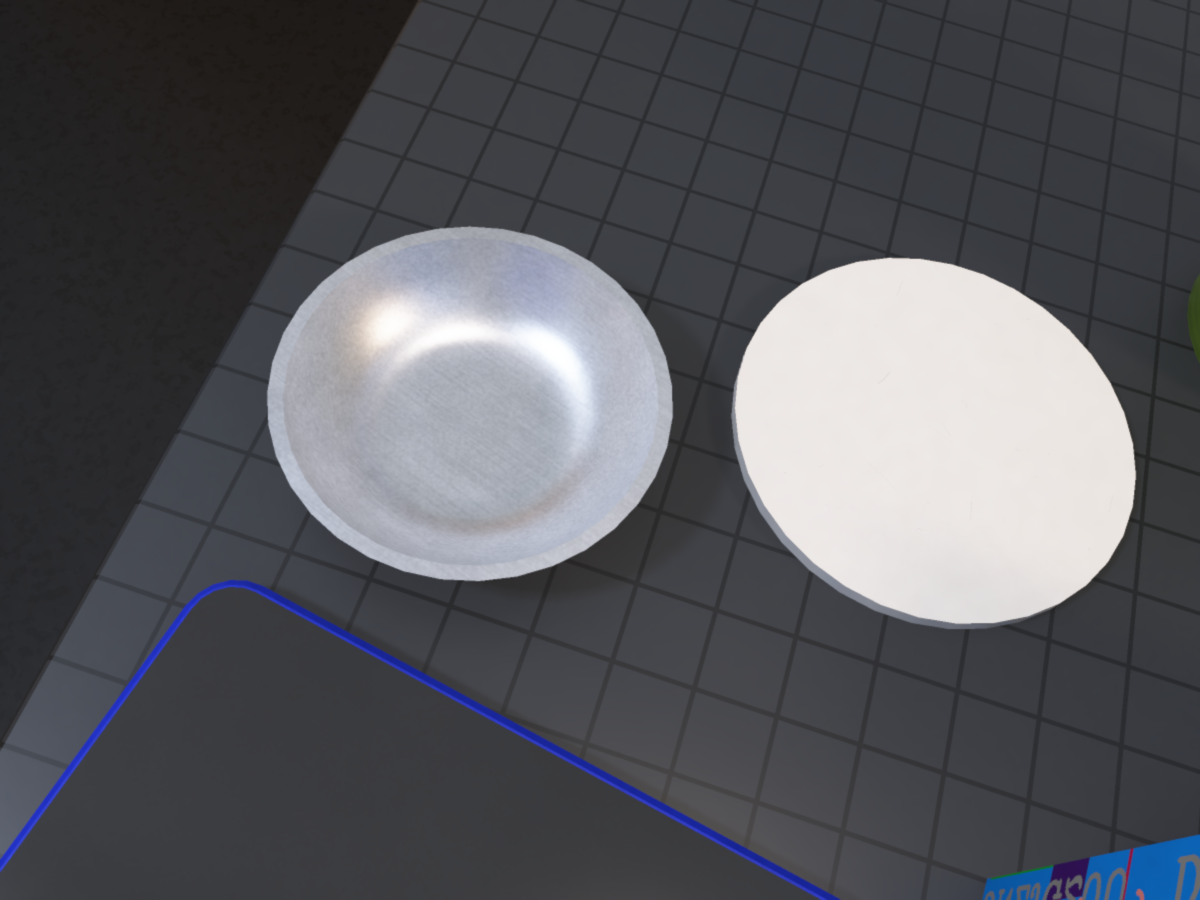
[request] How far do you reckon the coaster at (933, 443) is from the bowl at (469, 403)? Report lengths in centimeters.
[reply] Around 10.4 cm.
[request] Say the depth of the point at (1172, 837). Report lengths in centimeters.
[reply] Around 21.6 cm.
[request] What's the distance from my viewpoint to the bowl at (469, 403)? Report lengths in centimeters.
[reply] Around 23.8 cm.
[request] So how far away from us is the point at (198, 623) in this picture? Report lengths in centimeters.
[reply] Around 20.7 cm.
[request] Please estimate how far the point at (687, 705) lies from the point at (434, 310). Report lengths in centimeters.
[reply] Around 10.1 cm.
